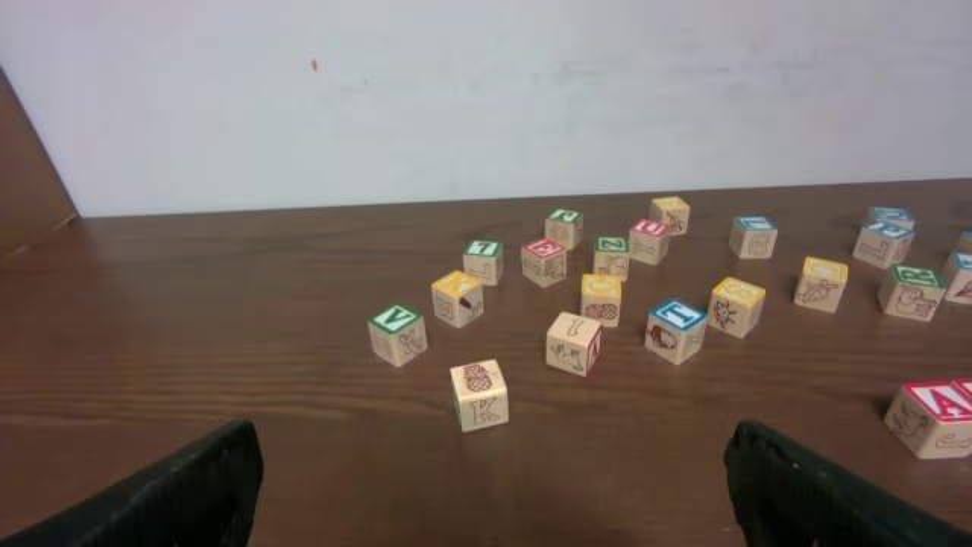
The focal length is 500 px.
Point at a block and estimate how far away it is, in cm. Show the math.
Position in the image: (928, 417)
Endpoints: (927, 383), (927, 458)
Size in the image = 458 − 383 = 75 px
Physical size ≈ 4.1 cm
Distance = focal length × physical size / size in the image = 500 × 4.1 / 75 = 27.3 cm
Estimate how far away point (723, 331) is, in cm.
37.7
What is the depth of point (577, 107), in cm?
56.6
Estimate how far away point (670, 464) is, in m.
0.280
